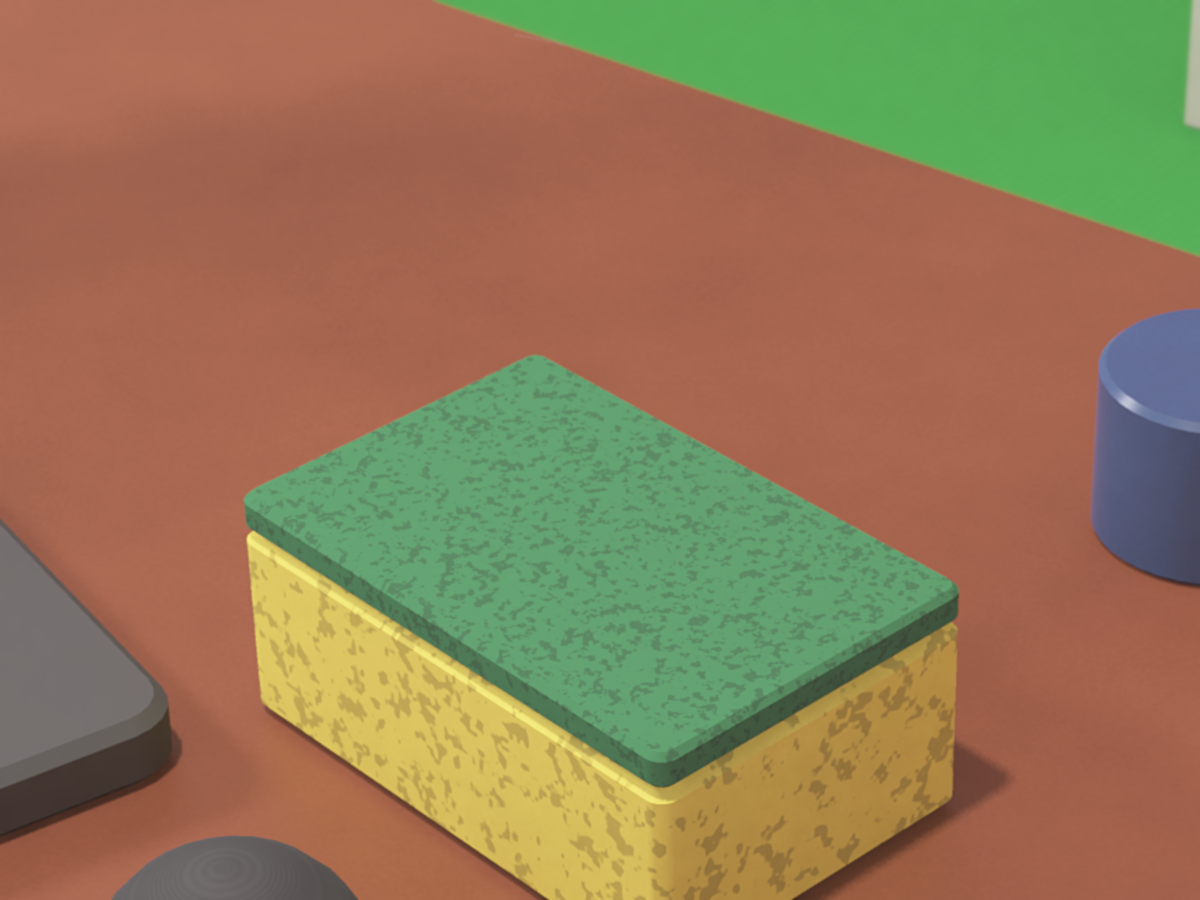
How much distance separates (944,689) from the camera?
0.54 metres

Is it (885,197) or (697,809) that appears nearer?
(697,809)

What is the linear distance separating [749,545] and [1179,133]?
214.2cm

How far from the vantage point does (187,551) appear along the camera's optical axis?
0.62 metres

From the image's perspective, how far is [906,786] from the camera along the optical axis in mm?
543

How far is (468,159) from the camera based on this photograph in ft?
2.40

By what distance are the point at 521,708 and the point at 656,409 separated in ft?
0.45

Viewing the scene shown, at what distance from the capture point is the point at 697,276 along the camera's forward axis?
0.69 meters

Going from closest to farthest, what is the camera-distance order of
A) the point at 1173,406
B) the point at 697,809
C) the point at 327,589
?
1. the point at 697,809
2. the point at 327,589
3. the point at 1173,406

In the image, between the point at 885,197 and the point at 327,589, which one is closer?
the point at 327,589

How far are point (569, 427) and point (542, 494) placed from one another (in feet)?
0.06

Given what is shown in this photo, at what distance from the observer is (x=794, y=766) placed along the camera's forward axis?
522mm

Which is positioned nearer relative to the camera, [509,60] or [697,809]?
[697,809]

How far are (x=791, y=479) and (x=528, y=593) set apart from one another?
4.20 inches

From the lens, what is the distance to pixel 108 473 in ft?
2.09

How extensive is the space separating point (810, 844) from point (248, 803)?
87 mm

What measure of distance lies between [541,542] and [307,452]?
0.11m

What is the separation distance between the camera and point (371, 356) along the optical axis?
2.192 feet

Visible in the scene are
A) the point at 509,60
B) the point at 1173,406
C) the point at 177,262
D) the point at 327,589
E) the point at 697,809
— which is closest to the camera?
the point at 697,809

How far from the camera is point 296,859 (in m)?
0.49

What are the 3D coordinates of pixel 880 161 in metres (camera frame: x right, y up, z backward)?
(0.054, 0.056, -0.726)

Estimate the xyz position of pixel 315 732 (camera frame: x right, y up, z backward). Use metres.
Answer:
(-0.043, -0.043, -0.568)

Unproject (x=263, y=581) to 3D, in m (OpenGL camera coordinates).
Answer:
(-0.050, -0.020, -0.562)
